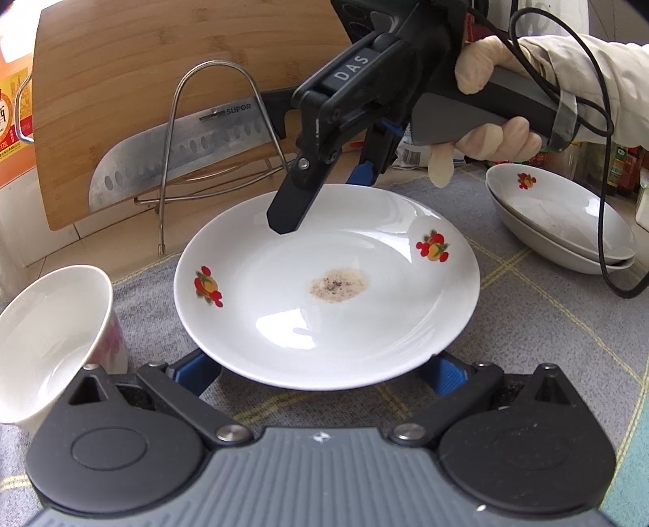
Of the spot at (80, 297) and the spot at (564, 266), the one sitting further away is the spot at (564, 266).
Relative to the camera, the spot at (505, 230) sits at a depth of twenty-five centimetres.
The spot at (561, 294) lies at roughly eighteen centimetres from the camera.
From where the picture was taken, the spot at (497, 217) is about twenty-seven centimetres away.
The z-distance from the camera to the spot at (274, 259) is nineteen centimetres.
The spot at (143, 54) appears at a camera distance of eighteen centimetres.
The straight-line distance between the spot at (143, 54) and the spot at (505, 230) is thirty-eight centimetres.
